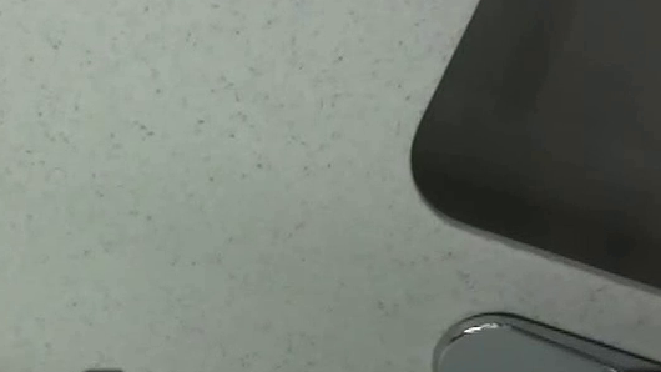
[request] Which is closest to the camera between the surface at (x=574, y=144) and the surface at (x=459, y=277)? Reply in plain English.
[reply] The nearer one is the surface at (x=459, y=277).
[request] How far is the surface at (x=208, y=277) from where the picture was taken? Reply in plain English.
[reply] 47.0 cm or so.
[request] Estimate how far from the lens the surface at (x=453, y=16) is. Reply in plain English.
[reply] Roughly 41.6 cm.
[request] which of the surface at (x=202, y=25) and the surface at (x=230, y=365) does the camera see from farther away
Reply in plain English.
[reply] The surface at (x=230, y=365) is the farther one.
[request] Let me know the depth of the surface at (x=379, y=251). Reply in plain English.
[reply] 46.7 cm from the camera.
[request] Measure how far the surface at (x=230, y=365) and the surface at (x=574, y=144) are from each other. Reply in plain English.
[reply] Roughly 26.1 cm.
